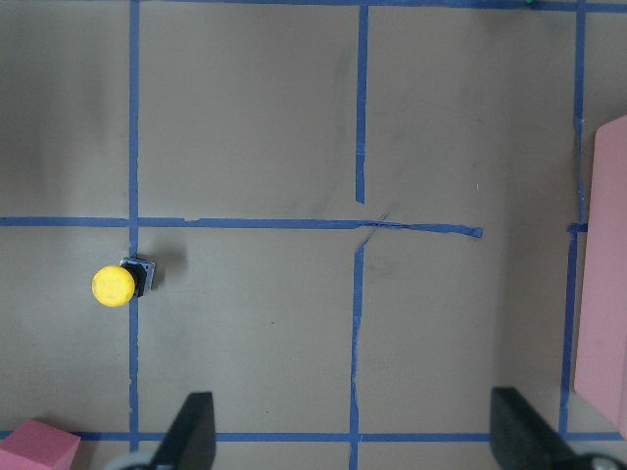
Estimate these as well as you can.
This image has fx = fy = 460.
how much further forward from fingertips to the pink cube at (37,446)
About 11.0 inches.

In the wrist view, how should the gripper be shifted to sit in line with the pink cube at (37,446)?
11.7 inches to the left / 7.3 inches down.

